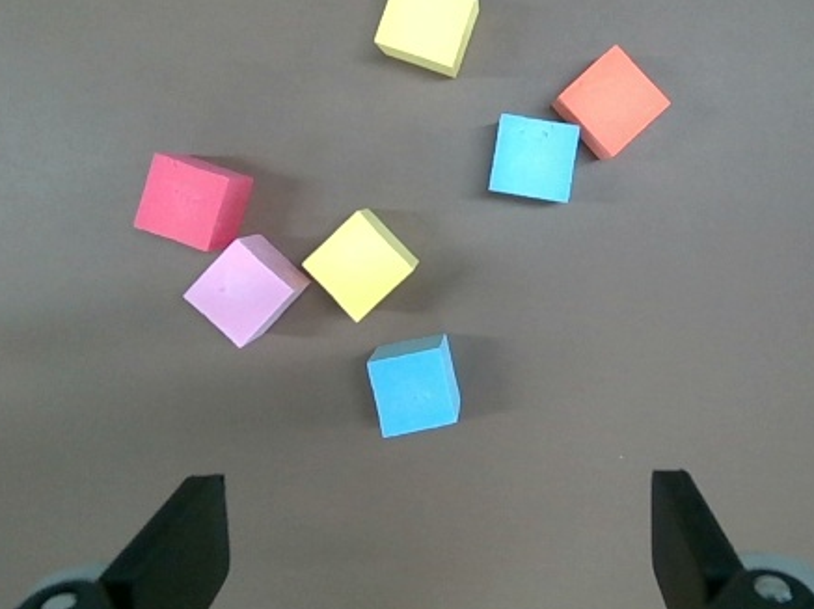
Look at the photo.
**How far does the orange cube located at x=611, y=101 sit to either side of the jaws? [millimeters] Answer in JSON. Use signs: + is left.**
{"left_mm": -108}

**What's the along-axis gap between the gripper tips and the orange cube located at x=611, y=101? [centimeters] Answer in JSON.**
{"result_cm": 39.0}

